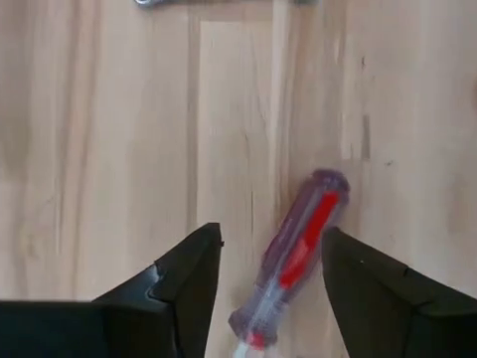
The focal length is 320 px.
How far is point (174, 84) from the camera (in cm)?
19.9
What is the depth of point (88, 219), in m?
0.20
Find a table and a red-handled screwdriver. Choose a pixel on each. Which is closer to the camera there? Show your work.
Table: pixel (80, 149), depth ≈ 20.4 cm
Red-handled screwdriver: pixel (290, 253), depth ≈ 18.3 cm
Compare the depths: 18.3 < 20.4
Closer to the camera: red-handled screwdriver
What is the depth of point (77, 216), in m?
0.20
